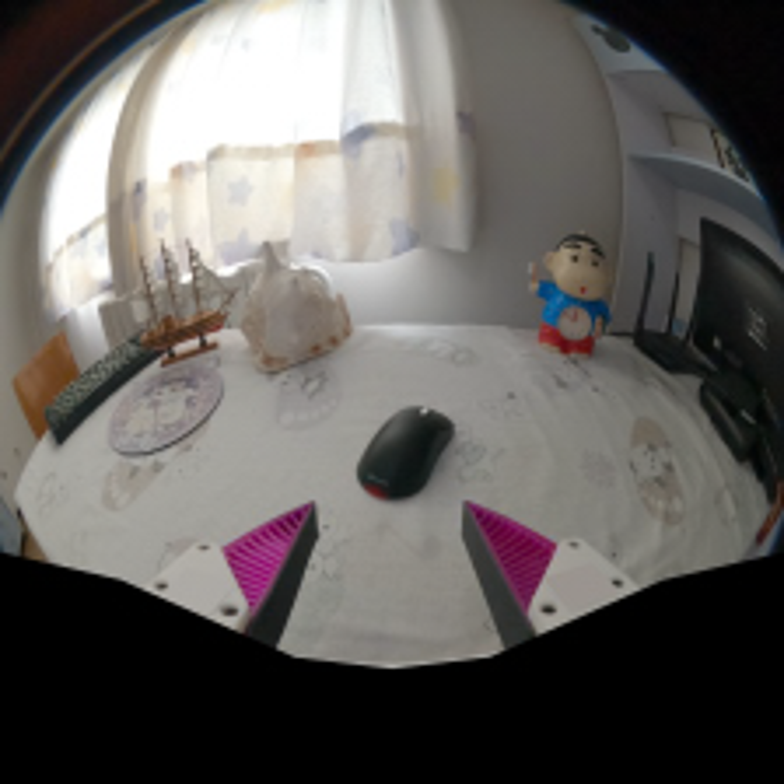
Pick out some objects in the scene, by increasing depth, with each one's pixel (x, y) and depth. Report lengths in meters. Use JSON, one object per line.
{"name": "black computer mouse", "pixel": [407, 449], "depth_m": 0.284}
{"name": "round patterned placemat", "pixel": [166, 407], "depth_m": 0.363}
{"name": "large white seashell", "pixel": [292, 316], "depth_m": 0.425}
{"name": "wooden model sailing ship", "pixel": [173, 320], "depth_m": 0.451}
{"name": "cartoon boy figurine", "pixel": [575, 316], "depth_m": 0.453}

